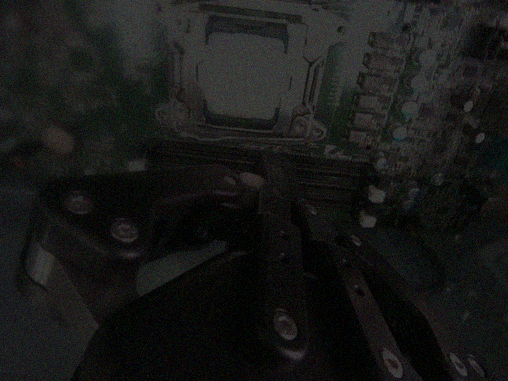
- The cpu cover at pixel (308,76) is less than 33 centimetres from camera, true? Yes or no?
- Yes
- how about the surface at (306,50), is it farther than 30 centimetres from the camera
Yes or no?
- No
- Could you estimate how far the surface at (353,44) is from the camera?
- 16.2 centimetres
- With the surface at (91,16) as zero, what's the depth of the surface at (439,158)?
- 3.0 centimetres
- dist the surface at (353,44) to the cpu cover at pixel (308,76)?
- 2.7 centimetres
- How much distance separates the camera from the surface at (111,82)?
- 18.1 centimetres
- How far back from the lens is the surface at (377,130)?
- 18.6 centimetres
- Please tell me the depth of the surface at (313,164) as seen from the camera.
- 19.9 centimetres
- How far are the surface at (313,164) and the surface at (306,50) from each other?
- 6.8 centimetres
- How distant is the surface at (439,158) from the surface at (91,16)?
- 21.4 centimetres
